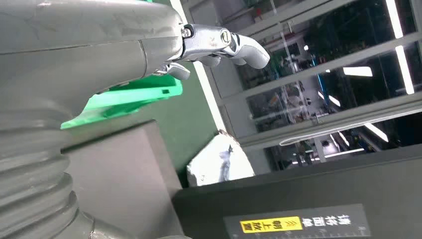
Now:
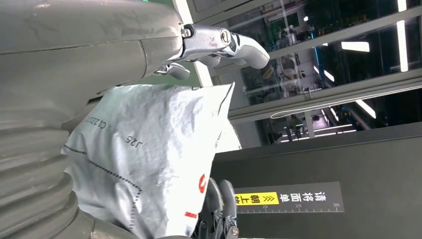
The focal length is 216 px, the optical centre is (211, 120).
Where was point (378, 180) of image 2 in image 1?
[403, 201]
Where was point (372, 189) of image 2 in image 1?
[398, 210]
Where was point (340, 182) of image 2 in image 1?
[363, 205]
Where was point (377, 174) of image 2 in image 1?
[400, 194]
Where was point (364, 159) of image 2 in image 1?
[384, 179]
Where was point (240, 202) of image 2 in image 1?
[262, 229]
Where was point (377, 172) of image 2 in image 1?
[400, 192]
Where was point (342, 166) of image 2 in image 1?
[362, 187]
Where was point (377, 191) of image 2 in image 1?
[403, 212]
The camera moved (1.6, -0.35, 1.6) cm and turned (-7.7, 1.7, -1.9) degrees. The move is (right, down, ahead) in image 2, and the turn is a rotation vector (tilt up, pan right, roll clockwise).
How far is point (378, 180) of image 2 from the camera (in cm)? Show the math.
Same point in image 1: (403, 201)
Lens distortion: small
With the camera's turn undone = (403, 201) rotated by (7.7, -1.7, 1.9) degrees = (382, 173)
Parallax in y = 173 − 180 = -7 px, too small to triangulate
Estimated depth ≈ 23.8 cm
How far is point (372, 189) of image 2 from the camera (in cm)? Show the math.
Same point in image 1: (398, 210)
Lens distortion: small
With the camera's turn undone = (398, 210) rotated by (7.7, -1.7, 1.9) degrees = (377, 181)
Parallax in y = 181 − 189 = -8 px, too small to triangulate
Estimated depth ≈ 24.3 cm
